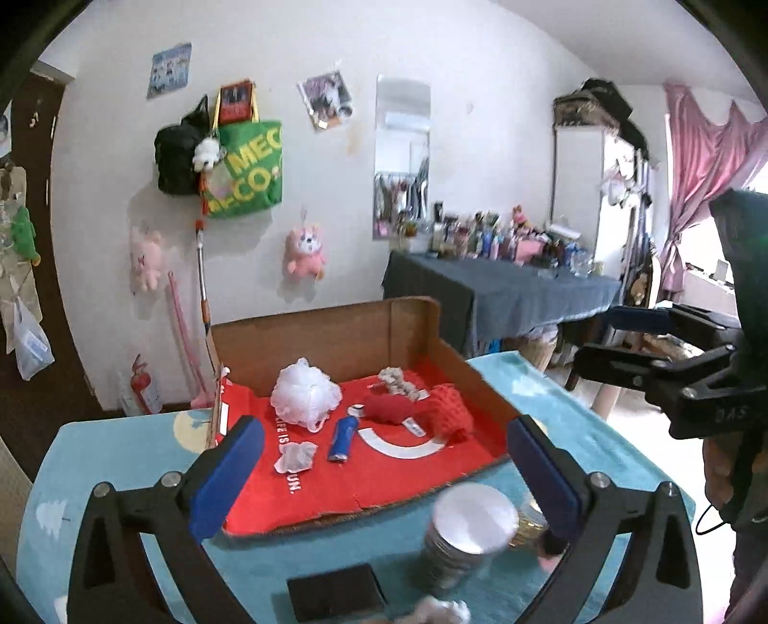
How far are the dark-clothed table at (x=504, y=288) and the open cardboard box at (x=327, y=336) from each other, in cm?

About 72.4 cm.

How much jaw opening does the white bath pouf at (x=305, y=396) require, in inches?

About 3.5 in.

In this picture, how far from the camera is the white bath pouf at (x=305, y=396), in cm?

About 37.2 cm.

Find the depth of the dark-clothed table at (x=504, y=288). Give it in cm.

About 94.7 cm.

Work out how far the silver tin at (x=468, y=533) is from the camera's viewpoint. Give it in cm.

About 14.8 cm.

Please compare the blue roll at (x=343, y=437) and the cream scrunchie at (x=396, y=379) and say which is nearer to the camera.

The blue roll.

